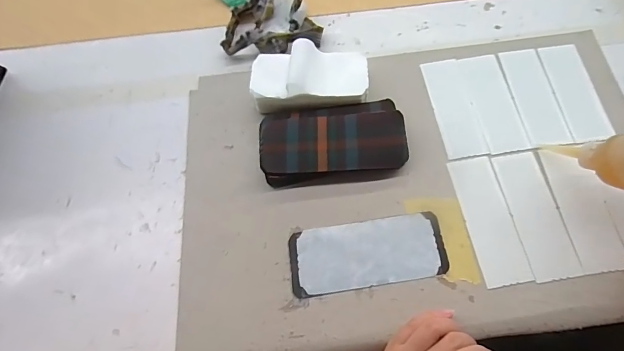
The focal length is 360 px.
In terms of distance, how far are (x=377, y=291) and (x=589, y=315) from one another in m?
0.21

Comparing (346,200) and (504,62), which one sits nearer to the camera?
(346,200)

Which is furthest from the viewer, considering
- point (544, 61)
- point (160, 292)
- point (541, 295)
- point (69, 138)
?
point (69, 138)

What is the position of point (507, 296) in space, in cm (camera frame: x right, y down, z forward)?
(20.0, 12.4, 35.2)

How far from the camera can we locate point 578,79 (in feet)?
1.46

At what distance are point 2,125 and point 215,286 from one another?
1.275 ft

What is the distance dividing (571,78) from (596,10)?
13.4 cm

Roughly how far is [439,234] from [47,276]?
43.4 cm

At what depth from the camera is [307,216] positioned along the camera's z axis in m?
0.42

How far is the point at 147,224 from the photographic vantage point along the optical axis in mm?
439

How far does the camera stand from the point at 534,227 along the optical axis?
0.38 m

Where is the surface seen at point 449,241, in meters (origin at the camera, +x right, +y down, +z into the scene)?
(0.152, 0.072, 0.385)

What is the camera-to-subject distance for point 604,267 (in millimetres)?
348

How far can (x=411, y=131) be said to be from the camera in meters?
0.45

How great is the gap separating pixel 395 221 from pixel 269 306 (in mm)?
163

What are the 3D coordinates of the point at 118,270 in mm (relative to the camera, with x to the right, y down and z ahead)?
(-208, 103, 418)

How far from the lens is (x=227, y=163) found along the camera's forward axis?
1.502 feet

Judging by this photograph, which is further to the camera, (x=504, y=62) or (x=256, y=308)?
(x=504, y=62)

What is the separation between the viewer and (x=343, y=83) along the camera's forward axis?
45.1 centimetres

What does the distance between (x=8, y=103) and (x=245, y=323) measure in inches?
18.18

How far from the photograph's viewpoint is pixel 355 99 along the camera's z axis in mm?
450

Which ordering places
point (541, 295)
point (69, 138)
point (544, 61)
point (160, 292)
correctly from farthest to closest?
point (69, 138) → point (544, 61) → point (160, 292) → point (541, 295)

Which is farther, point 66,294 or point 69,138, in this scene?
point 69,138
